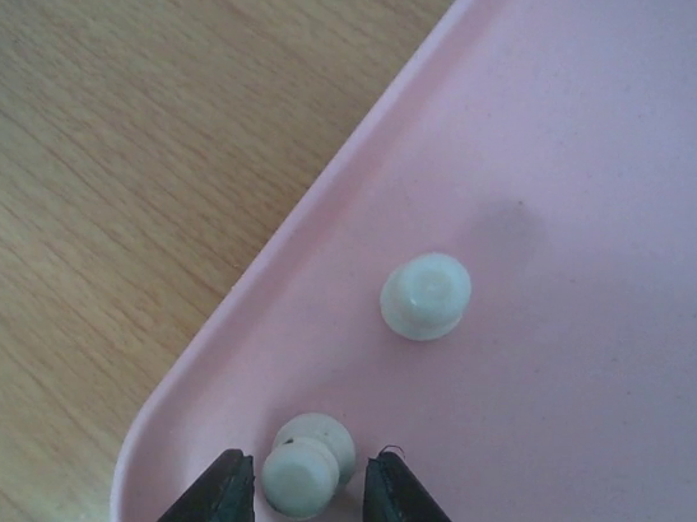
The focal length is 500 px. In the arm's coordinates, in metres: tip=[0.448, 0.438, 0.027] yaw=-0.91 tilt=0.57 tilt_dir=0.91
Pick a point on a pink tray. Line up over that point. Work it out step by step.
Pink tray: pixel (538, 147)
Going straight down, the gripper lands at: (313, 479)
Gap right in the picture ≈ 0.044 m
Gap up in the picture ≈ 0.065 m
Picture right, in the arm's axes = (cos(yaw), sin(yaw)) = (cos(-0.91), sin(-0.91)) = (0.614, -0.790)
Picture up, in the arm's axes = (-sin(yaw), cos(yaw)) = (0.790, 0.614)
Move = gap right · picture right + gap up · picture up = 0.044 · (0.614, -0.790) + 0.065 · (0.790, 0.614) = (0.078, 0.005) m
Target = tip + move = (0.448, 0.438) + (0.078, 0.005) = (0.526, 0.443) m
Length of the move = √(0.078² + 0.005²) = 0.078 m
Lined up before moving (within 0.02 m)? 0.078 ≥ 0.02, so no
